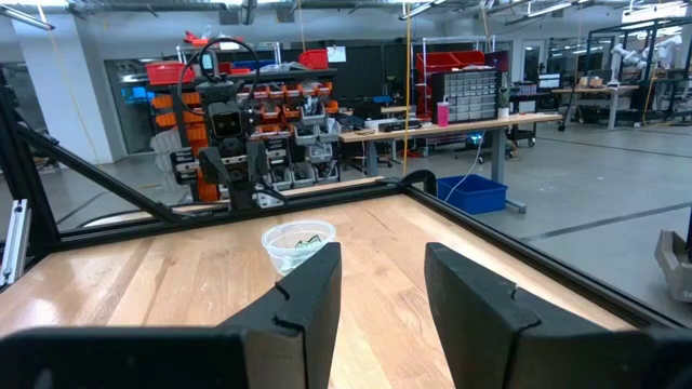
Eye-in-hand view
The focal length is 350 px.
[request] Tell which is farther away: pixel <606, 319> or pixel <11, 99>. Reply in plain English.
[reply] Pixel <11, 99> sits farther back.
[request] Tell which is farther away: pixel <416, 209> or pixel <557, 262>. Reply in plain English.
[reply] Pixel <416, 209> sits farther back.
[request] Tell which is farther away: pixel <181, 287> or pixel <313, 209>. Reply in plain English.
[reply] Pixel <313, 209> sits farther back.
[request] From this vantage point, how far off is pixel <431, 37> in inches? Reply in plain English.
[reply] Maybe 208.2 in.
